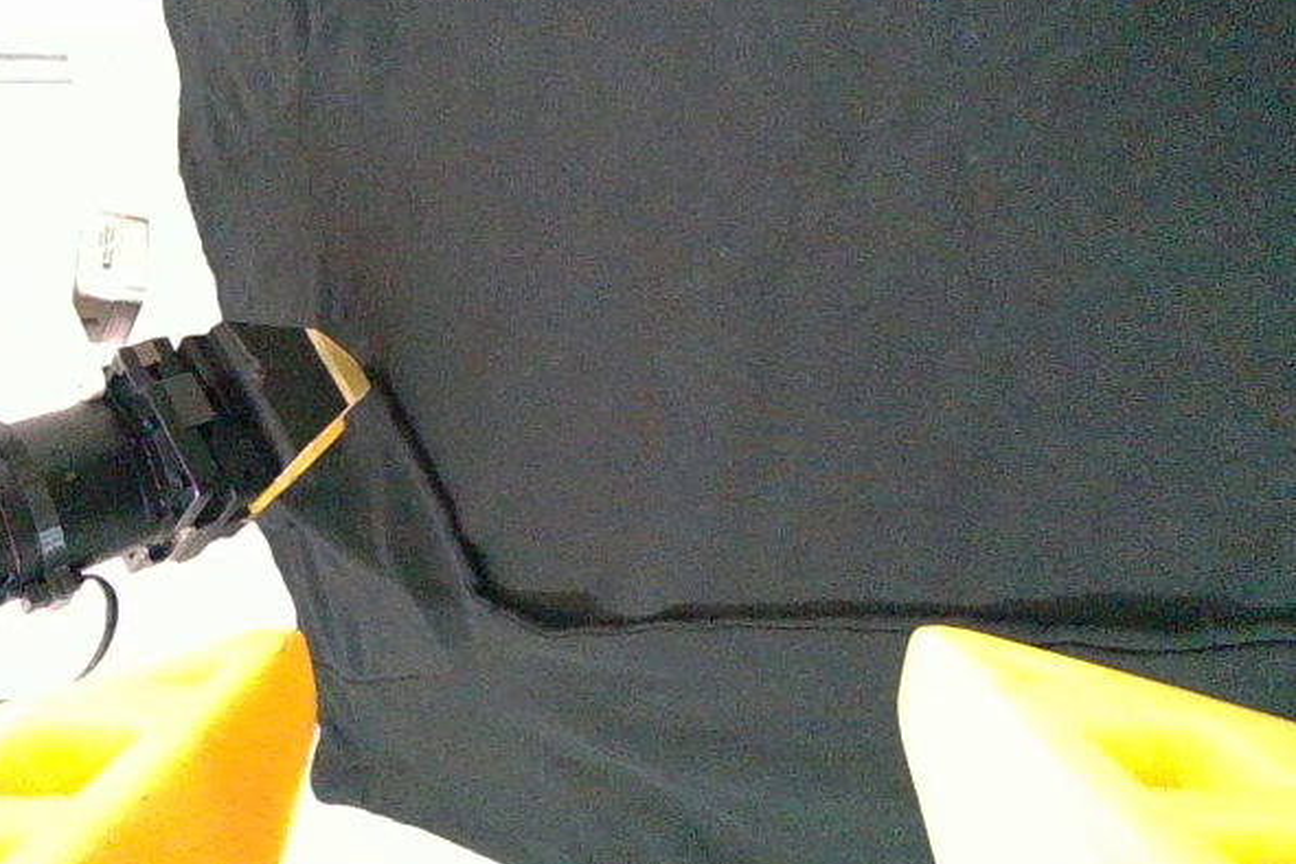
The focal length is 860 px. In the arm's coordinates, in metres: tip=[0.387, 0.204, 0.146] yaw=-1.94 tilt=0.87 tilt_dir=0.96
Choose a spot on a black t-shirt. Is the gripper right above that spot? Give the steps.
Black t-shirt: at (786, 209)
Spot straight below the gripper: (1072, 410)
Gap right in the image ≈ -0.071 m
Gap up in the image ≈ 0.035 m
Image right, in the arm's axes = (cos(yaw), sin(yaw)) = (cos(-1.94), sin(-1.94)) = (-0.361, -0.933)
Image up, in the arm's axes = (-sin(yaw), cos(yaw)) = (0.933, -0.361)
Move = gap right × image right + gap up × image up = -0.071 × (-0.361, -0.933) + 0.035 × (0.933, -0.361) = (0.058, 0.054) m
New position = tip + move = (0.387, 0.204) + (0.058, 0.054) = (0.445, 0.258) m
Length of the move = √(0.058² + 0.054²) = 0.079 m
Lined up (within 0.02 m)? 0.079 ≥ 0.02, so no
